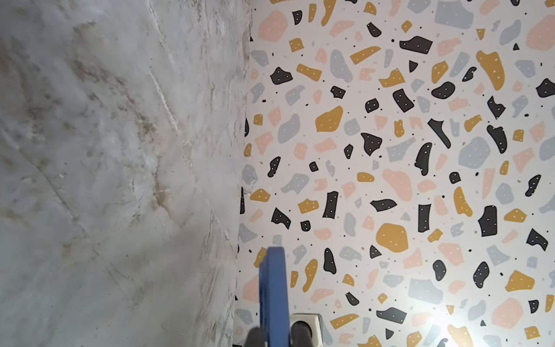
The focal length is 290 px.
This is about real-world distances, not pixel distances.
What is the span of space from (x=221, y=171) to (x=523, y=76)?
0.577 meters

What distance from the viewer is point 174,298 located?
296 millimetres

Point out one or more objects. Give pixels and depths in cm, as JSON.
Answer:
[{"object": "phone", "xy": [273, 313], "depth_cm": 8.6}]

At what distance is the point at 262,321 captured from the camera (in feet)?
0.320

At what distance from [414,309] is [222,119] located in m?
0.504

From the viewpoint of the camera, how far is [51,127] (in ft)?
0.504

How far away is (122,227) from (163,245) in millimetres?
65

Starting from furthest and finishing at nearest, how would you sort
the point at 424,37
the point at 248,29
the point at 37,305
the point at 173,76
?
the point at 424,37
the point at 248,29
the point at 173,76
the point at 37,305

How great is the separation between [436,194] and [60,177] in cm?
59.2

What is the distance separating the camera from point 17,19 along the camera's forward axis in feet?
0.443

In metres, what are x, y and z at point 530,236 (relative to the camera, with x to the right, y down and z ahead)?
(0.492, 0.115, 0.556)

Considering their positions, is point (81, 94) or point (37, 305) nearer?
point (37, 305)

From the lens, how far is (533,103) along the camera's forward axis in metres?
0.543

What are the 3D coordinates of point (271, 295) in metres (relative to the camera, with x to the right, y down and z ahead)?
(-0.002, 0.035, 0.090)

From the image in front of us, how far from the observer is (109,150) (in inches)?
7.71

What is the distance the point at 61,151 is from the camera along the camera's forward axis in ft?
0.525

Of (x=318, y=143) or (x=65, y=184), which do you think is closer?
(x=65, y=184)

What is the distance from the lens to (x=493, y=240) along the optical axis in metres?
0.561
